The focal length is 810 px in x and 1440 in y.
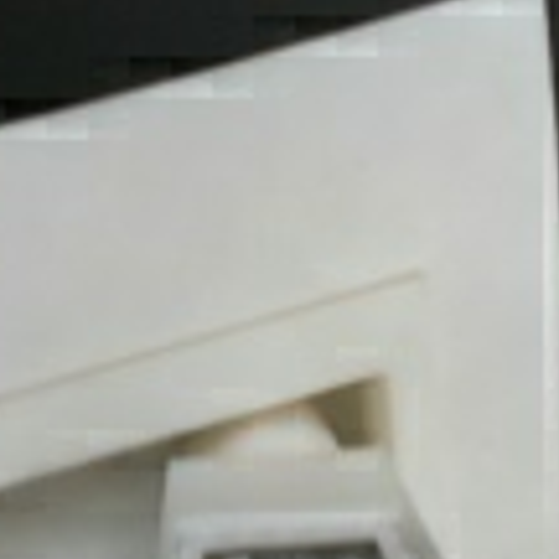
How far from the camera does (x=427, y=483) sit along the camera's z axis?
115mm

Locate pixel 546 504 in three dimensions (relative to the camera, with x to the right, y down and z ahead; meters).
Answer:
(0.038, 0.018, 0.117)

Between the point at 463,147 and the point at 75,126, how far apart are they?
5.2 cm

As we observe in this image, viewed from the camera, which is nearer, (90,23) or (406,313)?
(406,313)

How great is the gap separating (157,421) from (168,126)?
0.023m

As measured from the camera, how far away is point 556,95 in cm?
14.3

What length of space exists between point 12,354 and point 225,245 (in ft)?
0.096

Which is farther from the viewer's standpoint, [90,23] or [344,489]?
[90,23]

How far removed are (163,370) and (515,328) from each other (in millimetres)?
49

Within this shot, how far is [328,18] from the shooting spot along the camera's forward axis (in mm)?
138

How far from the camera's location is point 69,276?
108 millimetres

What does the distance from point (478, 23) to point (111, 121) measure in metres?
0.050

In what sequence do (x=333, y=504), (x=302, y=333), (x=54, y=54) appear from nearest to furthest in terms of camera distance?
1. (x=333, y=504)
2. (x=302, y=333)
3. (x=54, y=54)

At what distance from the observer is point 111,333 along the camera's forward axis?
0.109 m

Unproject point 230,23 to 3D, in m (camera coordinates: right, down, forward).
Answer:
(-0.008, -0.024, 0.137)

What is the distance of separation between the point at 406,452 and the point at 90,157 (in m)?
0.049

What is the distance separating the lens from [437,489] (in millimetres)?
115

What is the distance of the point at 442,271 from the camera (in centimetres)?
11.3

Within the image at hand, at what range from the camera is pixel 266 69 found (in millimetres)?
109

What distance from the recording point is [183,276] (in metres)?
0.110

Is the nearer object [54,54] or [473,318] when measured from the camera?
[473,318]

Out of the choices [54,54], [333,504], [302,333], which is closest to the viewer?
[333,504]

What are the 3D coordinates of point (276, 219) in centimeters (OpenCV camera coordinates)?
(0.0, -0.5, 11.0)
